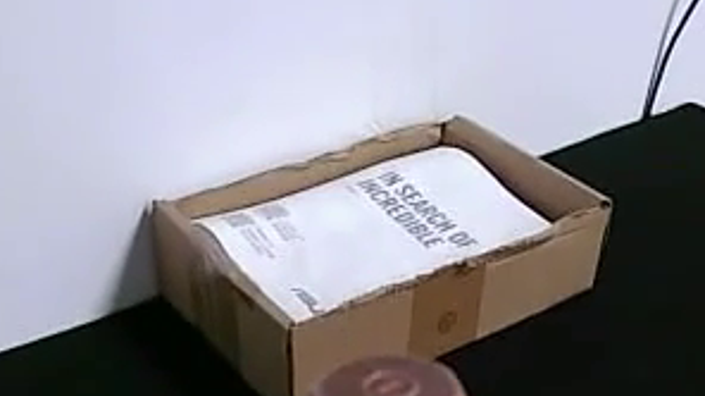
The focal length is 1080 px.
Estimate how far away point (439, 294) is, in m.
0.457
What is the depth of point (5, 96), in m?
0.397
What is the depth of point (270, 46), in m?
0.468
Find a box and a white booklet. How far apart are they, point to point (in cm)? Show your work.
Box: pixel (429, 316), depth: about 45.9 cm
White booklet: pixel (377, 227), depth: about 48.8 cm
Gap in the image plane: about 4.7 cm
Depth gap = 48.8 - 45.9 = 2.9 cm
Total distance = sqrt(gap in the image plane^2 + depth gap^2) = sqrt(4.7^2 + 2.9^2) = 5.5 cm
